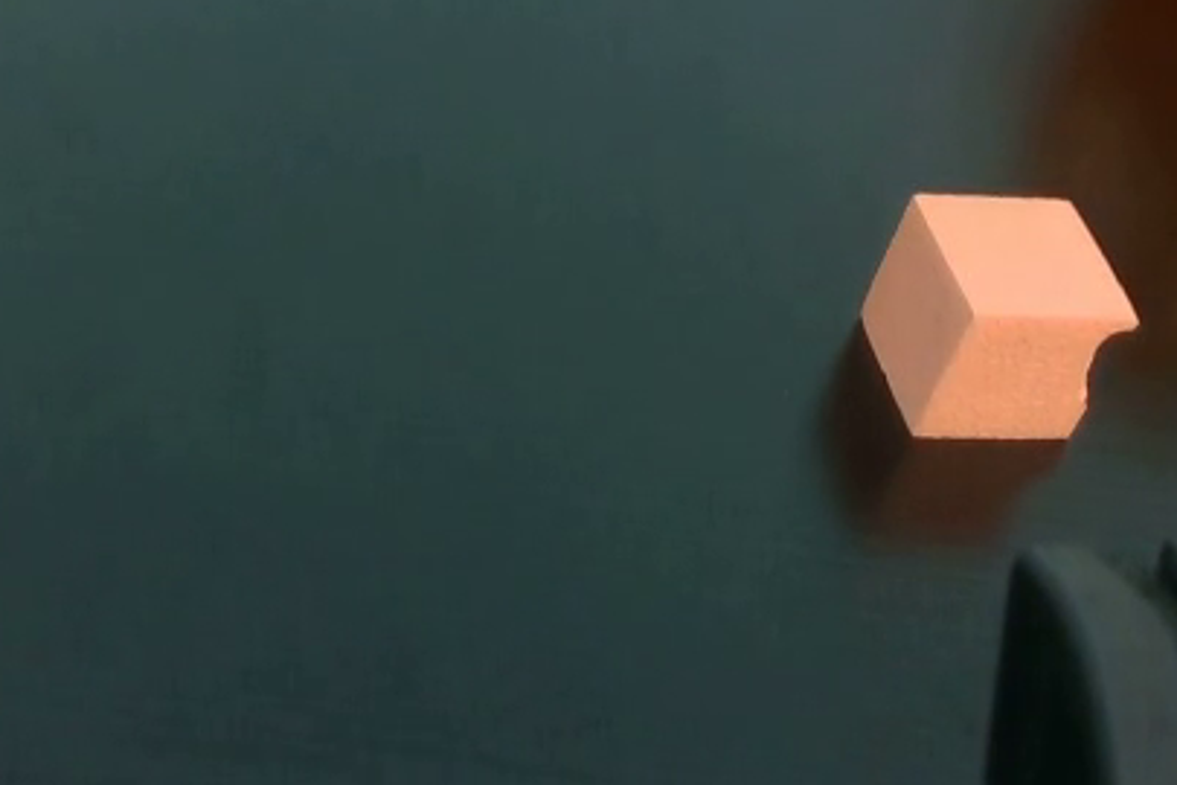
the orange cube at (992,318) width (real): 0.060 meters
